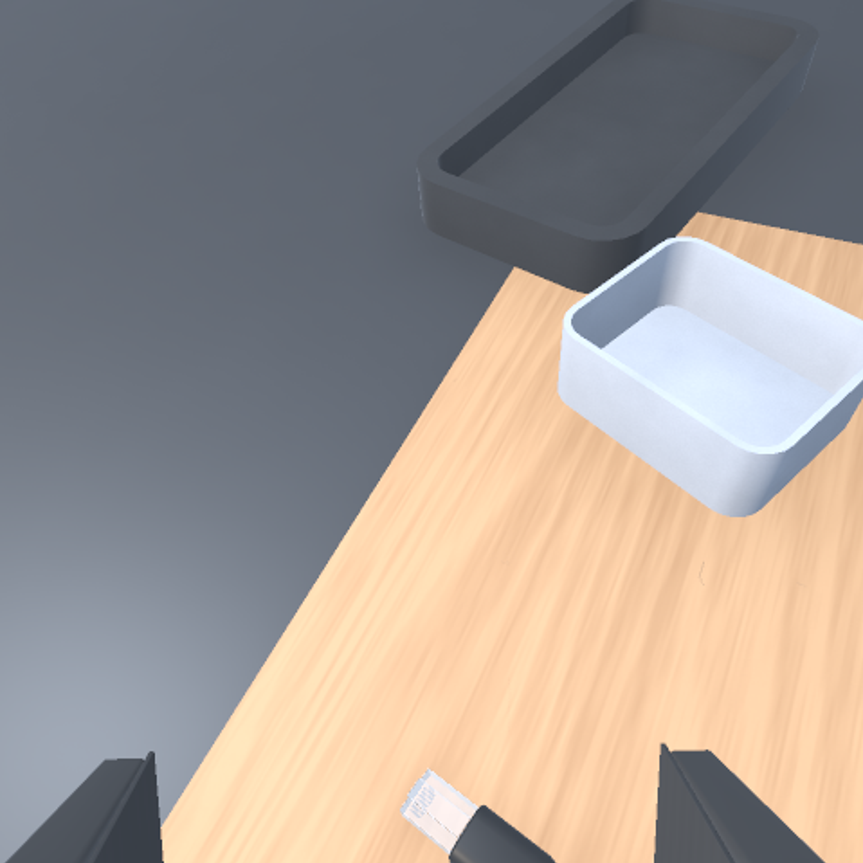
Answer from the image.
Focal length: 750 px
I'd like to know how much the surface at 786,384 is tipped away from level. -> 0 degrees
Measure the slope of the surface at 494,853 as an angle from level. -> 0 degrees
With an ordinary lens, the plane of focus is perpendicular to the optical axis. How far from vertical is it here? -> 52 degrees
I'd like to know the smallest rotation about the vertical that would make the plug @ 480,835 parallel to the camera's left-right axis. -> 36 degrees
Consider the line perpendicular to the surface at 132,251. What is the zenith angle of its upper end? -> 0 degrees
